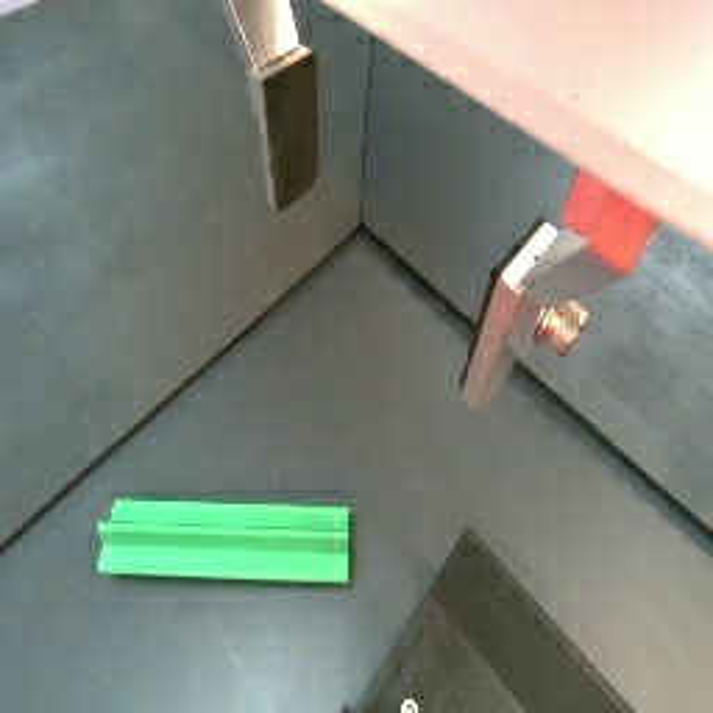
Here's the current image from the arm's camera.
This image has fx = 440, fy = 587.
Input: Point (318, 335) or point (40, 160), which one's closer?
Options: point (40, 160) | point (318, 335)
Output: point (40, 160)
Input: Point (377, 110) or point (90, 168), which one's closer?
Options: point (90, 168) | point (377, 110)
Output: point (90, 168)
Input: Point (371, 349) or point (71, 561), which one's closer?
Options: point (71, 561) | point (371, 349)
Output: point (71, 561)
